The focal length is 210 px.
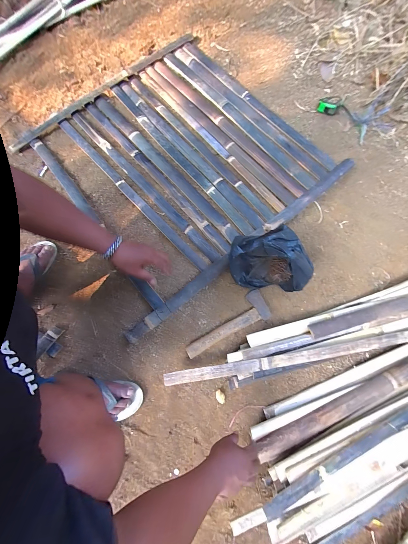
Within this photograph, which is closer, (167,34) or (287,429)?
(287,429)

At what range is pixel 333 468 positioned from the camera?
19.10 inches

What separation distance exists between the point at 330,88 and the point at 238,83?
38.1 centimetres

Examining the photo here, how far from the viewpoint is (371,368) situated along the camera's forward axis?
614mm

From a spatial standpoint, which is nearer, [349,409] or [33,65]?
[349,409]

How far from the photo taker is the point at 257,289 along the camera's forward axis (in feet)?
2.068

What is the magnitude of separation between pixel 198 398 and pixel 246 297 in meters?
0.319

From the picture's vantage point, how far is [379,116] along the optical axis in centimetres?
79.8

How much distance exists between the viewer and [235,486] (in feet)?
1.373

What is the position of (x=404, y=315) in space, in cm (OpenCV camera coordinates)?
(59.6, 13.0, 61.8)

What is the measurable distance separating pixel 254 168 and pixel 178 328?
0.614 metres

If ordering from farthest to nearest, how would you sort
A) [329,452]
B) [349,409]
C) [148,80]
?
[148,80] → [349,409] → [329,452]

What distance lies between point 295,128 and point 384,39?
0.509 m

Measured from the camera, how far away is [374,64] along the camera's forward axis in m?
0.813

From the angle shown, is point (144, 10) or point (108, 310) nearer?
point (108, 310)

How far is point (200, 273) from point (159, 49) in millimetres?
1006

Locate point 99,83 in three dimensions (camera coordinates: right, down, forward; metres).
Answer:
(-0.434, -0.784, 0.864)

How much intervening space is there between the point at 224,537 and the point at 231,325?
0.520 m

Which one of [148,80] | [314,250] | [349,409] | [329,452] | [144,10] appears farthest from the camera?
[144,10]

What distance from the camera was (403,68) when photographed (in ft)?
2.492

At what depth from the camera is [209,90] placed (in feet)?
2.732

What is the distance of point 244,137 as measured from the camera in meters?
0.779

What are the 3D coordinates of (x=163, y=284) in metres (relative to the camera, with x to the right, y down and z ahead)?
(-0.127, 0.039, 0.657)
